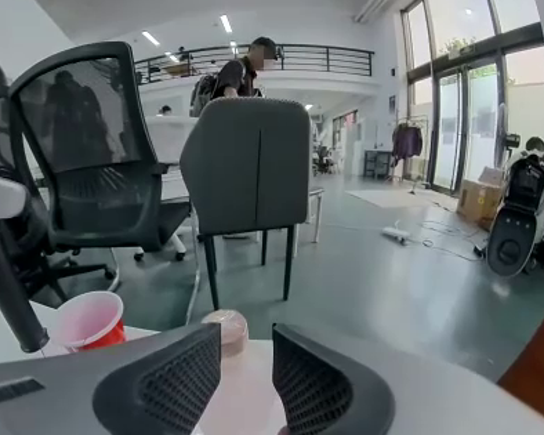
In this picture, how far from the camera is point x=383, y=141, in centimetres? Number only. 436.5
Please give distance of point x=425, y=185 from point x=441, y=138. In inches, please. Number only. 36.0
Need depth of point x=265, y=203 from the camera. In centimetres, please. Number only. 66.0
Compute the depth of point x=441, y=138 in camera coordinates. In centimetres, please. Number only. 318.0
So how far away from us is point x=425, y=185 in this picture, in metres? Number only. 3.517
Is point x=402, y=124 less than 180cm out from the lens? no
